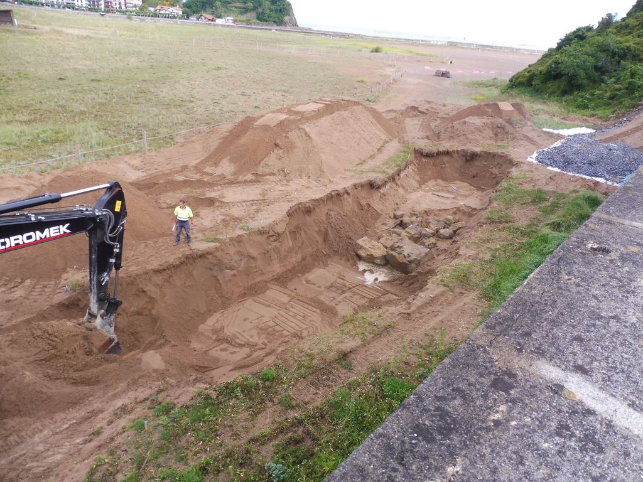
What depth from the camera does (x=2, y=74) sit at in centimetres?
3108

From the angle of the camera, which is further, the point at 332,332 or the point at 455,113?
the point at 455,113

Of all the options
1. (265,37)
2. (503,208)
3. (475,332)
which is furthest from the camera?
(265,37)

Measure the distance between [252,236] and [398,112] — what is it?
21.0 meters

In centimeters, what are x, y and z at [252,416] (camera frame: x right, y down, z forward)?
(-113, 287, 697)

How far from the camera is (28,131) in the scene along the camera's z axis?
20703 mm

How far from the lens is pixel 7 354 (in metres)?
8.11

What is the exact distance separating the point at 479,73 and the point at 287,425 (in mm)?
58250

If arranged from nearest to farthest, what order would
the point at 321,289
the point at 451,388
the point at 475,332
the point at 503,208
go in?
1. the point at 451,388
2. the point at 475,332
3. the point at 321,289
4. the point at 503,208

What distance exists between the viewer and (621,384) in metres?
5.58

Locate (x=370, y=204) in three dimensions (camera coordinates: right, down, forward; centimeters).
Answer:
(194, -146, 1702)

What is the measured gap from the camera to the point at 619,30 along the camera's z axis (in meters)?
36.6

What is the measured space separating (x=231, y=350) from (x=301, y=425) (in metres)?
3.83

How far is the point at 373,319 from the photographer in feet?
33.1

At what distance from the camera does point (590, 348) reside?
618cm

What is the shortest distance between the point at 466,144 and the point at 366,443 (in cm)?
2068

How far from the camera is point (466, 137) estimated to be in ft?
76.7

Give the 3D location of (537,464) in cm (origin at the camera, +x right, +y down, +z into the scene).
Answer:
(232, 240, 457)

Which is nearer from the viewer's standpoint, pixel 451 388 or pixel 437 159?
pixel 451 388

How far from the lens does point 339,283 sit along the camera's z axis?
1331 cm

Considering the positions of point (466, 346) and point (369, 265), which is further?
point (369, 265)

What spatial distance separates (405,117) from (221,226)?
20.3m

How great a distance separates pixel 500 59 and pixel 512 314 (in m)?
79.4
